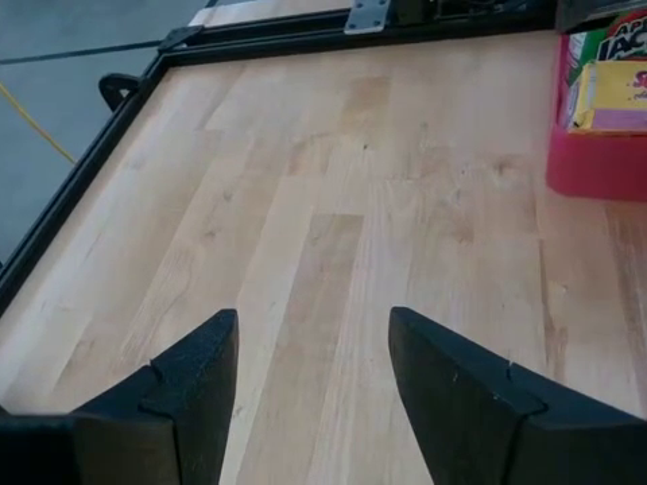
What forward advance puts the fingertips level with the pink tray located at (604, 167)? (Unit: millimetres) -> Around 221 millimetres.
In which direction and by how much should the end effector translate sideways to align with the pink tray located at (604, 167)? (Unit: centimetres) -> Right 23.4 centimetres.
